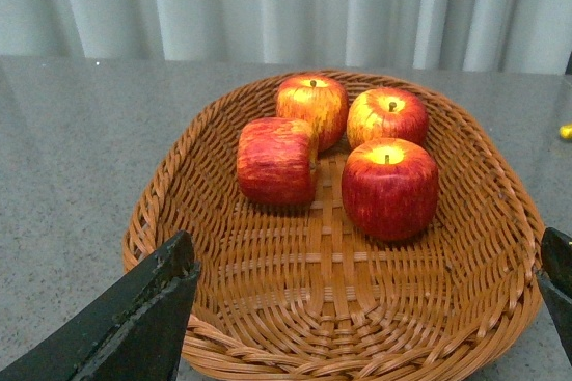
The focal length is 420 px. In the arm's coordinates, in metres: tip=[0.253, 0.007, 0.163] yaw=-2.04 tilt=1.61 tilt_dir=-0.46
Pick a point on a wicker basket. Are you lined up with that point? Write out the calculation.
Wicker basket: at (307, 305)
Going straight down, the gripper lands: below the picture
Gap right in the picture ≈ -0.015 m
Gap up in the picture ≈ 0.099 m
Picture right, in the arm's axes = (cos(yaw), sin(yaw)) = (cos(-2.04), sin(-2.04)) = (-0.452, -0.892)
Picture up, in the arm's axes = (-sin(yaw), cos(yaw)) = (0.892, -0.452)
Move = gap right × picture right + gap up × picture up = -0.015 × (-0.452, -0.892) + 0.099 × (0.892, -0.452) = (0.095, -0.031) m
New position = tip + move = (0.253, 0.007) + (0.095, -0.031) = (0.348, -0.024) m
Length of the move = √(0.095² + (-0.031)²) = 0.100 m
Lined up (within 0.02 m)? 0.100 ≥ 0.02, so no
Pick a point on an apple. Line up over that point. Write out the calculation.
Apple: at (390, 189)
Going straight down, the gripper lands: below the picture
Gap right in the picture ≈ 0.036 m
Gap up in the picture ≈ 0.139 m
Picture right, in the arm's axes = (cos(yaw), sin(yaw)) = (cos(-2.04), sin(-2.04)) = (-0.452, -0.892)
Picture up, in the arm's axes = (-sin(yaw), cos(yaw)) = (0.892, -0.452)
Move = gap right × picture right + gap up × picture up = 0.036 × (-0.452, -0.892) + 0.139 × (0.892, -0.452) = (0.108, -0.095) m
New position = tip + move = (0.253, 0.007) + (0.108, -0.095) = (0.361, -0.088) m
Length of the move = √(0.108² + (-0.095)²) = 0.144 m
Lined up to begin with (within 0.02 m)? 0.144 ≥ 0.02, so no
